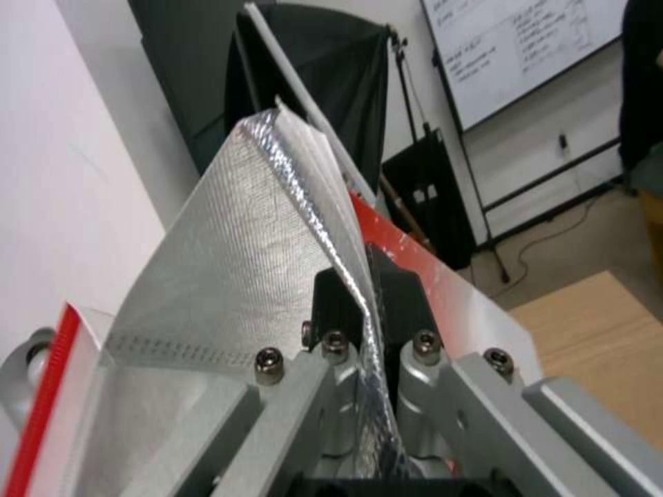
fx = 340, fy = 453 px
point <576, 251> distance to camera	203.2 centimeters.
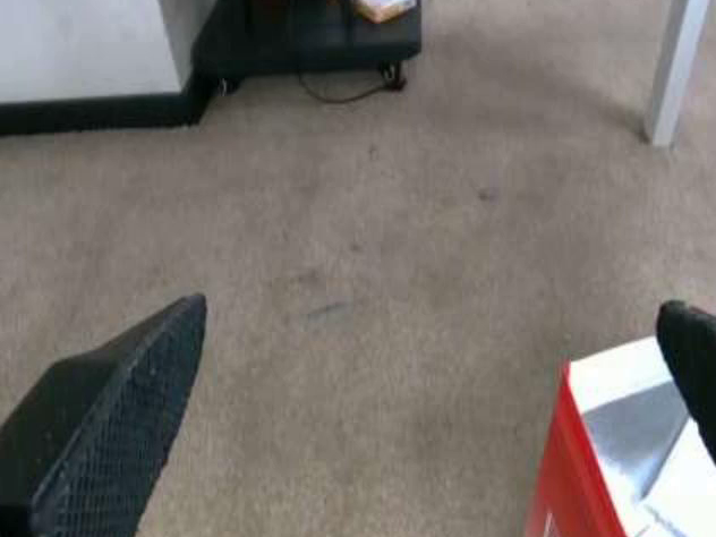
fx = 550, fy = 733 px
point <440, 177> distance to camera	84.4 centimeters.
